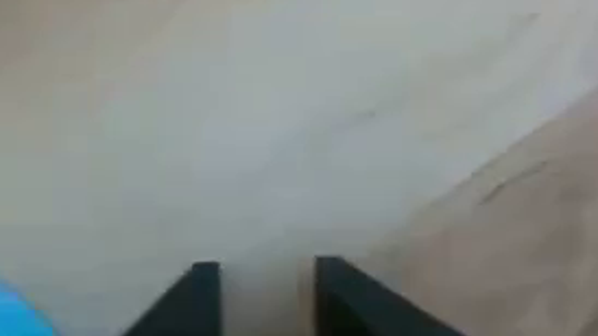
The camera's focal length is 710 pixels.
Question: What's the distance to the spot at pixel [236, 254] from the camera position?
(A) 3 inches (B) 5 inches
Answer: B

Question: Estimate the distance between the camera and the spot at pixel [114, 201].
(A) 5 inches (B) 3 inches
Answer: A

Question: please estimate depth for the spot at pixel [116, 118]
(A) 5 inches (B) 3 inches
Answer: A

